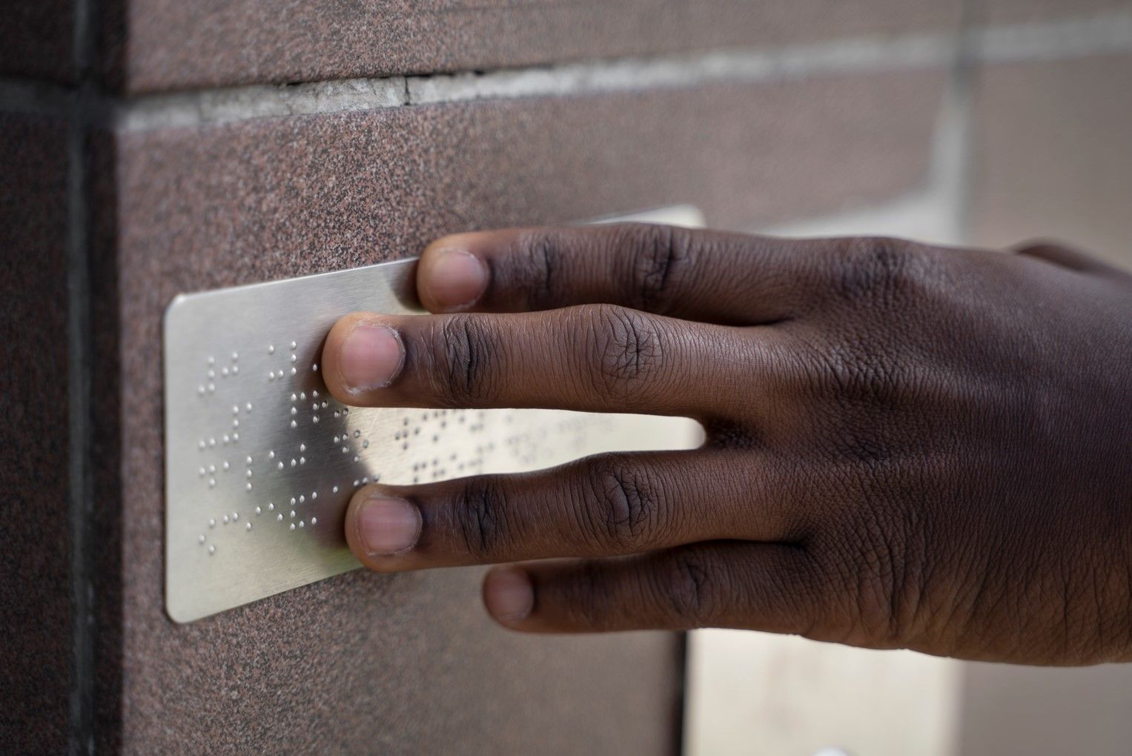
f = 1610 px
Operator: Okay, point (841,254) versus point (297,59): which one's closer to the camera? Reply in plain English.
Robot: Measured from the camera, the closer of point (841,254) and point (297,59) is point (297,59).
Operator: Give the 3D distance separating point (483,56) and the metal plate at pixel (313,442). Reply in plain English.
Robot: The direct distance between point (483,56) and the metal plate at pixel (313,442) works out to 10.2cm.
Operator: Compute the norm of the vector from point (841,254) to point (715,605). Reply in plain English.
Robot: The distance of point (841,254) from point (715,605) is about 8.8cm.
Operator: Tell me the distance from the viewpoint to the metal plate at pixel (313,442). Reply in plain English.
Robot: Along the camera's viewing axis, the metal plate at pixel (313,442) is 34.7cm out.
Operator: Depth to point (483,56), please. Reply in plain English.
Robot: In this image, the depth of point (483,56) is roughly 38.1cm.
